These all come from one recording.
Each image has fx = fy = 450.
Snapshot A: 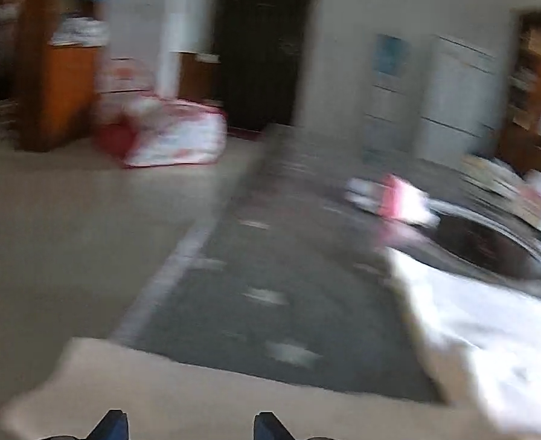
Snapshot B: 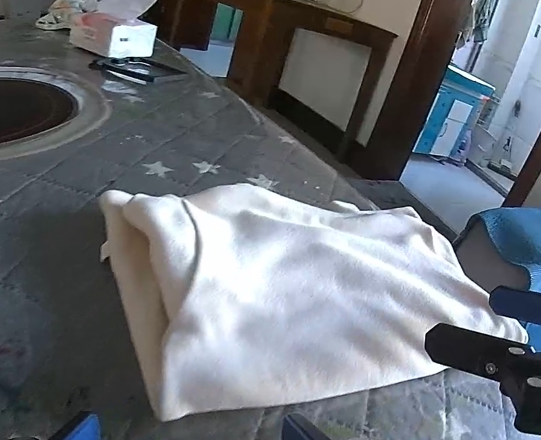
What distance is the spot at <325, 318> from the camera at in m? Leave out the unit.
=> 0.24
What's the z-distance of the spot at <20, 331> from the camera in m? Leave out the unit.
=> 0.19
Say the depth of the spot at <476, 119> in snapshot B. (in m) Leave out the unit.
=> 3.37
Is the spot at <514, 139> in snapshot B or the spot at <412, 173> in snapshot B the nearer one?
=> spot at <412, 173> in snapshot B
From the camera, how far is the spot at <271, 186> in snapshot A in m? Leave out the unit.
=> 0.61
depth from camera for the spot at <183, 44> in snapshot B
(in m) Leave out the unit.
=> 3.88
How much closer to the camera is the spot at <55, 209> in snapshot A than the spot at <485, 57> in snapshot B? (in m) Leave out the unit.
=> 1.40
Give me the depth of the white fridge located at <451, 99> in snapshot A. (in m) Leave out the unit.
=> 3.90
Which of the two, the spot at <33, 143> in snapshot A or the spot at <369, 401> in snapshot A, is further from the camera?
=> spot at <33, 143> in snapshot A
